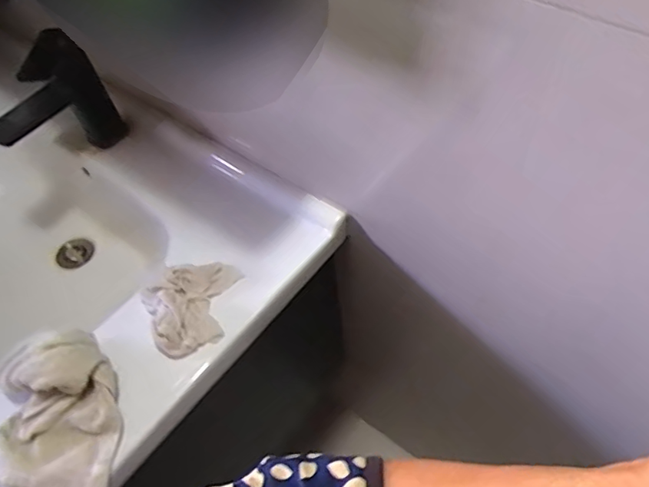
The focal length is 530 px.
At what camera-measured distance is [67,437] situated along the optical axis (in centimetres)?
54.8

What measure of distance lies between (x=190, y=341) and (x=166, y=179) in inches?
14.68

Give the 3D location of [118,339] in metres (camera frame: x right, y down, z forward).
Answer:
(-0.236, 0.110, 0.620)

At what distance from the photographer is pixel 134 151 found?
32.80 inches

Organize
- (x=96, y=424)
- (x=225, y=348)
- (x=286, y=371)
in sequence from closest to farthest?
(x=96, y=424) → (x=225, y=348) → (x=286, y=371)

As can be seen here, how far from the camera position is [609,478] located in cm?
25.0

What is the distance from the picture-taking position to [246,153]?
848 millimetres

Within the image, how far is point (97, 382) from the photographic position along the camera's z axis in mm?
553

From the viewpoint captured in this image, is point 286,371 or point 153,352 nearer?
point 153,352

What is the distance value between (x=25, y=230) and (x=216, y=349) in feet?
1.711

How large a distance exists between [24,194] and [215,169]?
0.310m

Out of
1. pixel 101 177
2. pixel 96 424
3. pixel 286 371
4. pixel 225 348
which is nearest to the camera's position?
pixel 96 424

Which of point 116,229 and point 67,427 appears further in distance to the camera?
point 116,229

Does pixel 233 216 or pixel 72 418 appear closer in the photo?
pixel 72 418

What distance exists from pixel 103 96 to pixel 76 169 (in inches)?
5.21

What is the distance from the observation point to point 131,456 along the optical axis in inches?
21.37

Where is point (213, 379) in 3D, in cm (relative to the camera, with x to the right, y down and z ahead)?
(-12.2, 15.1, 59.1)

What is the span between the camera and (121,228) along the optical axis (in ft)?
3.040

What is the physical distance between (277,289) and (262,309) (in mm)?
30

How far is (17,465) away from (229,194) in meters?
0.495

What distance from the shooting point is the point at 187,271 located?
25.33 inches

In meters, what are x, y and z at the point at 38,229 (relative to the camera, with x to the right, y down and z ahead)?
(-0.480, -0.024, 0.913)

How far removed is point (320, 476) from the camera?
0.967 feet
